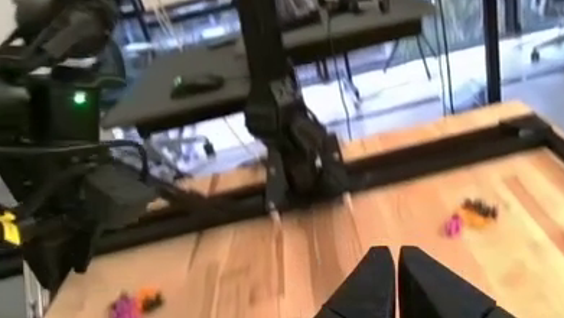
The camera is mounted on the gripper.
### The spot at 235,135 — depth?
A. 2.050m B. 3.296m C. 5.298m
B

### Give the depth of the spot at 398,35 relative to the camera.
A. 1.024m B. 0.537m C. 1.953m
A

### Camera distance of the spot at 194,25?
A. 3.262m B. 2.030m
A

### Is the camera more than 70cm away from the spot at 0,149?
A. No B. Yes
A

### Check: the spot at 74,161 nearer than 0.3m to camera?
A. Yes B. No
B

